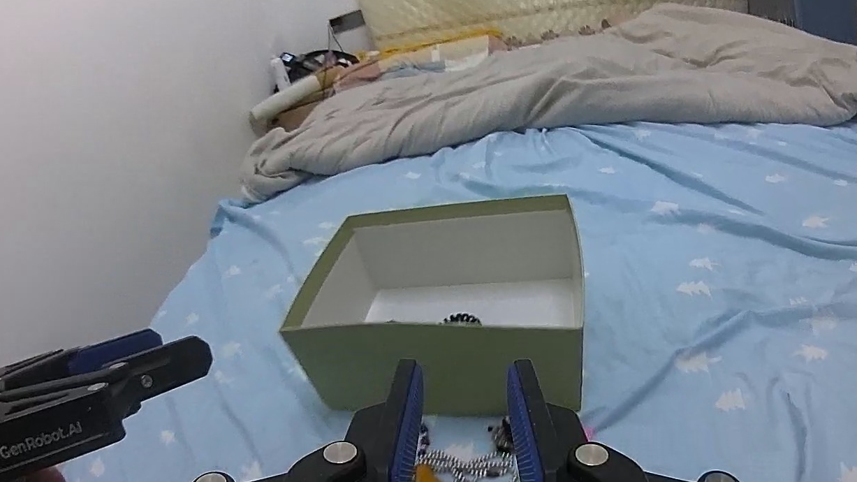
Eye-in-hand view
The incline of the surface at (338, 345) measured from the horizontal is 86 degrees.
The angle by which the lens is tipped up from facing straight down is 58 degrees.
